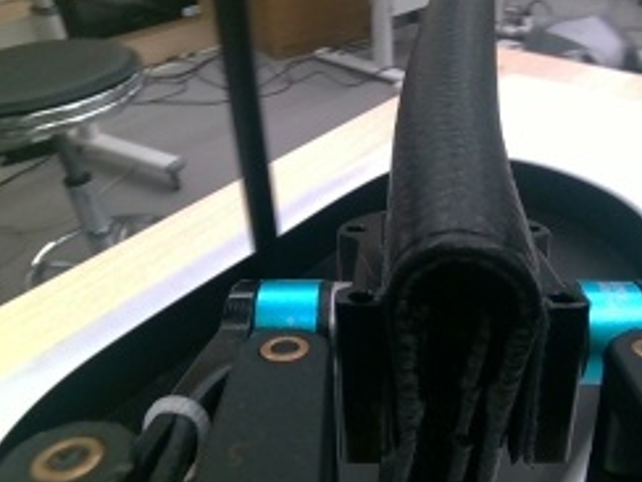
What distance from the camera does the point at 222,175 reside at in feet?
5.57

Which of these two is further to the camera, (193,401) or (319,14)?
(319,14)

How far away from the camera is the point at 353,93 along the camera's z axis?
211.3 centimetres

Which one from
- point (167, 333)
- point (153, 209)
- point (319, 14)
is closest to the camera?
point (167, 333)

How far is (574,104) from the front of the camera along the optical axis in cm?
42.7

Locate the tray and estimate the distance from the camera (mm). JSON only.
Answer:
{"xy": [606, 212], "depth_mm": 268}

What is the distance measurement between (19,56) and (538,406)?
1.12m

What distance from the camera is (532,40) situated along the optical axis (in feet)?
6.06

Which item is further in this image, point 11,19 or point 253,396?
point 11,19

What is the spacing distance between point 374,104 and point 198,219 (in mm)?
1739

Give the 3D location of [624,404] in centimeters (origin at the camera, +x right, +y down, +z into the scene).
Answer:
(3.7, 2.0, 6.6)

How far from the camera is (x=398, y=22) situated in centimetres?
232.4

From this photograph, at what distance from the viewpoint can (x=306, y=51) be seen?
2.50 metres

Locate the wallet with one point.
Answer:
(461, 140)

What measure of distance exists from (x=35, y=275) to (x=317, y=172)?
98.5cm

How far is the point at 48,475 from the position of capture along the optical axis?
0.195 feet

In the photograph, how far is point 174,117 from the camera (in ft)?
6.77

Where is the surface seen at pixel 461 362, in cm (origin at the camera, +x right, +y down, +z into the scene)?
(2.0, 1.7, 7.8)
